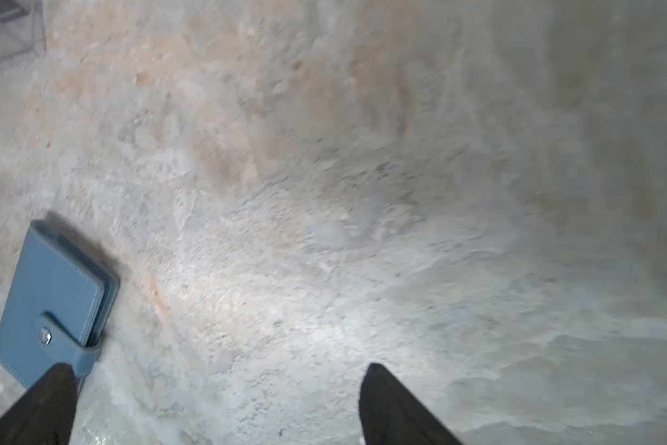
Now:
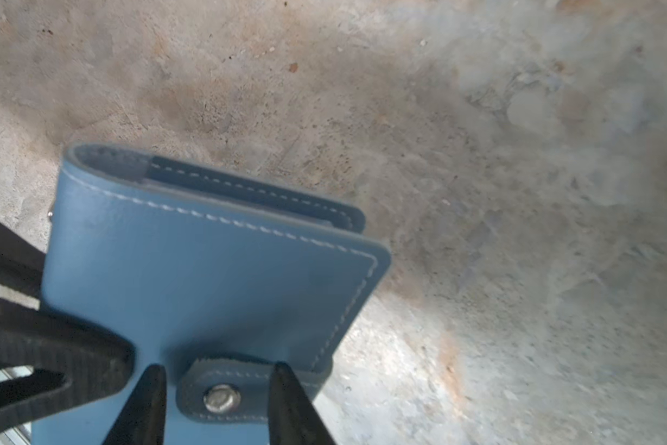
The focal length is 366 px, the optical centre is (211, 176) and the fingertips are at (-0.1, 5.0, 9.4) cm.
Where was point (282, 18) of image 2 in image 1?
[37, 118]
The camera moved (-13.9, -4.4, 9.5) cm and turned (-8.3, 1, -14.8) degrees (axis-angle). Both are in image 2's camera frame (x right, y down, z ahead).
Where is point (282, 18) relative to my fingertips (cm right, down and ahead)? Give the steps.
Match in image 1: (37, 118)
Lens distortion: small
Corrected for the turn = (37, 118) rotated by (8.3, -1, 14.8) degrees = (50, 15)
Disparity in x = 50 - 282 = -232 px
Pixels from centre = 50 - 211 = -161 px
Depth = (focal length * move right - pixels from centre * move ahead) / disparity = (366 * (-13.9) - (-161) * 9.5) / (-232) = (-5087.4 - (-1529.5)) / (-232) = -3557.9 / (-232) = 15.3 cm
Right of the camera: about 3.0 cm
Down from the camera: about -6.2 cm
Offset = (right, down, depth) - fingertips = (3.0, -6.2, 15.3) - (-0.1, 5.0, 9.4) = (3.1, -11.2, 5.9) cm
Between the fingers? no
